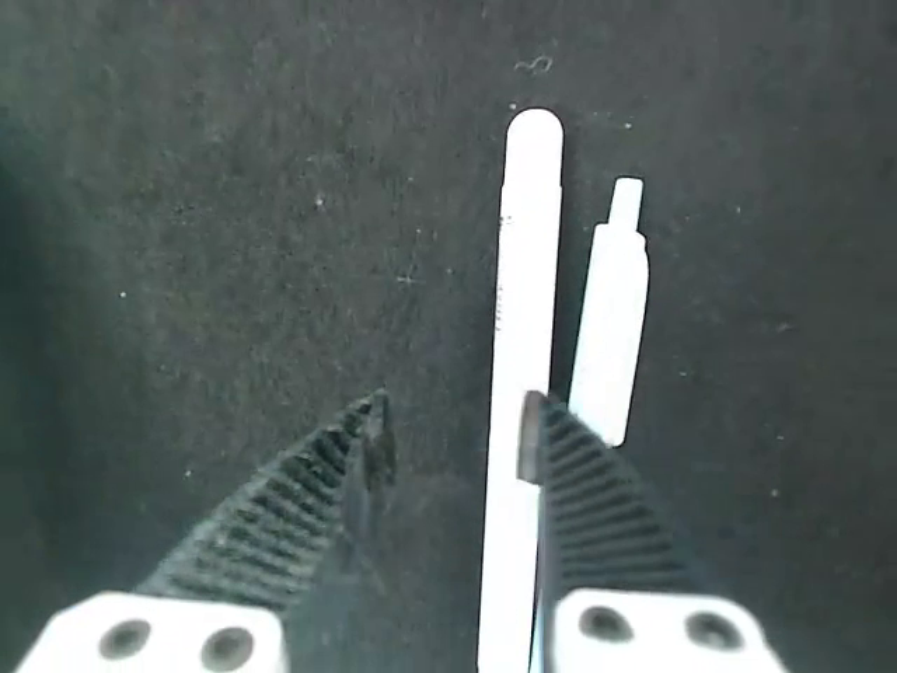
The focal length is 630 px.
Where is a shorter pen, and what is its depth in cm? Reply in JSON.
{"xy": [613, 316], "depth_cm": 14.1}
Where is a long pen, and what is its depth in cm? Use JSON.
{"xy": [517, 338], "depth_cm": 14.0}
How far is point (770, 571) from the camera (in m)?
0.154
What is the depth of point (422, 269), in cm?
14.5
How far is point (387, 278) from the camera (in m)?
0.146
